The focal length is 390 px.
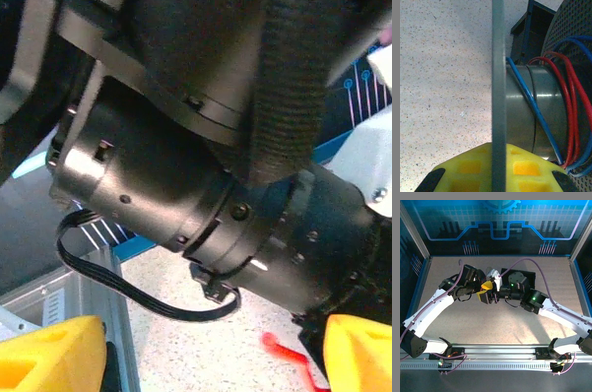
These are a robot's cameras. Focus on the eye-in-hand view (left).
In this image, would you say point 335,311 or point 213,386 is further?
point 213,386

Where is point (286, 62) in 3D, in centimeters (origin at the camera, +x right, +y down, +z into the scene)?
(1.8, -2.6, 7.3)

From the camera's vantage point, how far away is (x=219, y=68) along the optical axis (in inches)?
3.23

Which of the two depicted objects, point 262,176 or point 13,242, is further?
point 13,242

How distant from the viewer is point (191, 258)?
135 millimetres

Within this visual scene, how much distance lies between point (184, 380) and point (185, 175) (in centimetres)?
41.9

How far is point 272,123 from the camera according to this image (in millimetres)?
84

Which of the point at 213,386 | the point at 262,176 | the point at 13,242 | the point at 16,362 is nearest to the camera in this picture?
the point at 16,362

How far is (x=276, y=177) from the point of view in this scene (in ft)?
0.328

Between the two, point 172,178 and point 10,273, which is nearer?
point 172,178

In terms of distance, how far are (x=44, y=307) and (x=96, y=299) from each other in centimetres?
10.4

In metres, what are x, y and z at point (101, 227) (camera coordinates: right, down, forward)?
(-0.171, 0.058, 0.701)

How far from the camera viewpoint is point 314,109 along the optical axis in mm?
81

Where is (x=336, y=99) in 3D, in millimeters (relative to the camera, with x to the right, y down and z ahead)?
(255, -175, 689)

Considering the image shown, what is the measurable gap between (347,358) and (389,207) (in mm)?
69

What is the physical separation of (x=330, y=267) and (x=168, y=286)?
48.4 centimetres

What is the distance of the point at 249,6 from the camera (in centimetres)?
7.2

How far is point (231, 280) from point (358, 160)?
0.244 feet

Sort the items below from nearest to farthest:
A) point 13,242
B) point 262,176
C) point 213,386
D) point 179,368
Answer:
point 262,176, point 213,386, point 179,368, point 13,242

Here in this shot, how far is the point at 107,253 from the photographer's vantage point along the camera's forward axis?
2.299ft

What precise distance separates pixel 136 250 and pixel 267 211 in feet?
1.920

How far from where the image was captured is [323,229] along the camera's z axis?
13.0 centimetres

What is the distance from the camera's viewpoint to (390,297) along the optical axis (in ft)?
0.399
